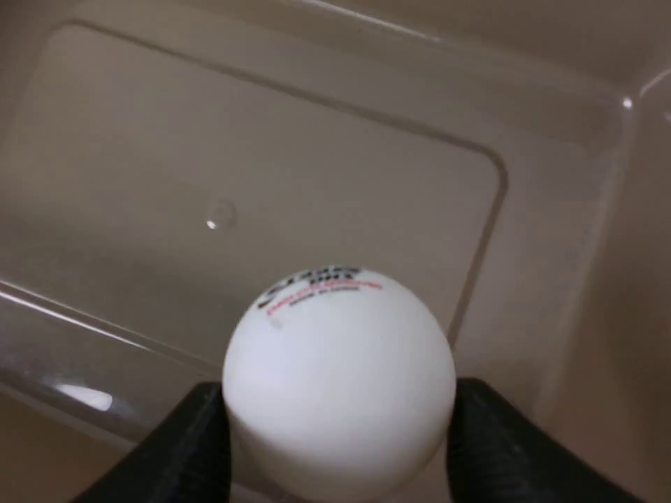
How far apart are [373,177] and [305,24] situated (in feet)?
0.208

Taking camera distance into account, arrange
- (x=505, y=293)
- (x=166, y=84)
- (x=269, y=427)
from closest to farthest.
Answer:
1. (x=269, y=427)
2. (x=505, y=293)
3. (x=166, y=84)

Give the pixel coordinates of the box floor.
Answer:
(169, 175)

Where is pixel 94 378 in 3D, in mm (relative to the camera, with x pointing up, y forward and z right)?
(-43, 213, -82)

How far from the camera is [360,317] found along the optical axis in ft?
0.330

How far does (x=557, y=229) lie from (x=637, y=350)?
0.047 metres

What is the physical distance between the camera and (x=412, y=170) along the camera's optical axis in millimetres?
219

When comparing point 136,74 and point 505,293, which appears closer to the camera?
point 505,293

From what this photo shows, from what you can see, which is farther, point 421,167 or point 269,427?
point 421,167

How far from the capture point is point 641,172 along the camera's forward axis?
8.33 inches

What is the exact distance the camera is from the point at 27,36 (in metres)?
0.241

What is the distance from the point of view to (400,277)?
21.3 centimetres

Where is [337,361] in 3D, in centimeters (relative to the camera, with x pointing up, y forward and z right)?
(-1.7, 9.7, 0.0)

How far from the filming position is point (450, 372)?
0.344 feet

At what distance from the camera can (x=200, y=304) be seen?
0.216 meters

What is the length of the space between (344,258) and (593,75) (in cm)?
10.5

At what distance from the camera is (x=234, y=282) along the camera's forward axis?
217 millimetres

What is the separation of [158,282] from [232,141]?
2.23 inches
